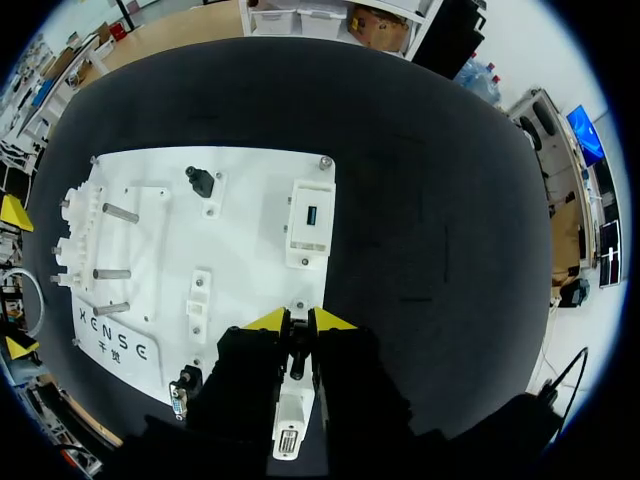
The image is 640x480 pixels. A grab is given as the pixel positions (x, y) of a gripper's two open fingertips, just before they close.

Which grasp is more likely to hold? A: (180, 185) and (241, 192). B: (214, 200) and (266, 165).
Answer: A

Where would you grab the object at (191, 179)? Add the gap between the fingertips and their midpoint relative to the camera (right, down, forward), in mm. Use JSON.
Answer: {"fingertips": [[186, 203], [232, 175]], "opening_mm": 41, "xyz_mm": [-73, -33, 139]}

